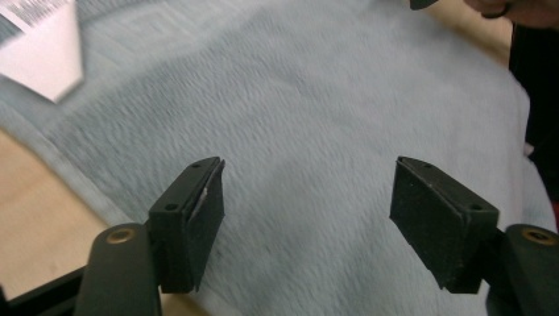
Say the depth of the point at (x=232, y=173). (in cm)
about 14.0 cm
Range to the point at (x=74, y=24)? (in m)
about 0.154 m
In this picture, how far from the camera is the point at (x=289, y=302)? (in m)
about 0.118 m
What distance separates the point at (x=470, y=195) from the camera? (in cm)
about 7.3 cm
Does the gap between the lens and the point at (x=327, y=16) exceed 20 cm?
yep
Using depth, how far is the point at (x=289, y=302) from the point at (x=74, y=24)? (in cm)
about 18.0 cm
